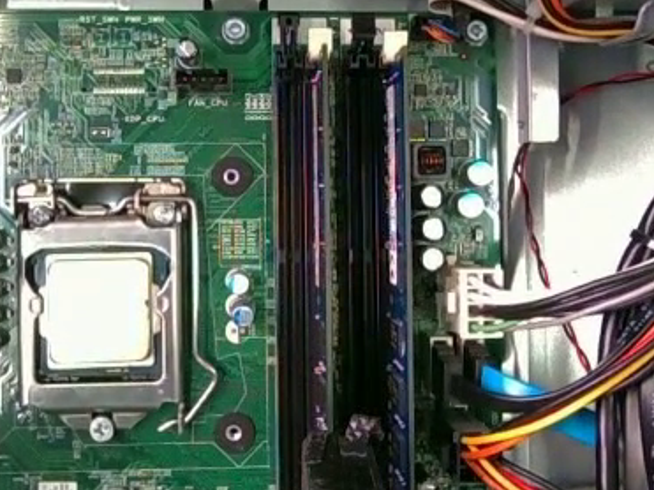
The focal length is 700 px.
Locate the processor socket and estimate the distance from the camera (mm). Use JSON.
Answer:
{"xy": [96, 312], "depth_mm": 198}

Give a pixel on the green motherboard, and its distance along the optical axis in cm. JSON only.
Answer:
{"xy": [210, 110], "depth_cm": 20.4}

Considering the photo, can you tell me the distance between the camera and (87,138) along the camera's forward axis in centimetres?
20.1

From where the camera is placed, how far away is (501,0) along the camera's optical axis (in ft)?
0.654

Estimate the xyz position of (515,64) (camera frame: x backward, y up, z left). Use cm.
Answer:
(-22.0, 5.7, -6.0)

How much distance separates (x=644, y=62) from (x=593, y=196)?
48 millimetres

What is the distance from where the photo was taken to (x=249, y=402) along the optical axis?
21.0cm

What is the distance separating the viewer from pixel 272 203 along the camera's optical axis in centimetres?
20.7

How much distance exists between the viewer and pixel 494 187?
0.210 metres

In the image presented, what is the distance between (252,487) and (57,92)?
130mm

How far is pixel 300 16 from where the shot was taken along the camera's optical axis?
0.205 metres

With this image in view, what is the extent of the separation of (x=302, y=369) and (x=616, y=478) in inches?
3.35

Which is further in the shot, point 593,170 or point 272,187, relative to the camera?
point 593,170

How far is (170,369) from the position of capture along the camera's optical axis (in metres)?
0.202

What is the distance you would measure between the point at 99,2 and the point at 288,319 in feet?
0.368

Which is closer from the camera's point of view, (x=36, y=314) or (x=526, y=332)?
(x=36, y=314)

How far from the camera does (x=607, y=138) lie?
0.233 meters

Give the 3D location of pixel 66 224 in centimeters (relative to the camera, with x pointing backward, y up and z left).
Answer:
(-19.6, 0.6, 7.5)
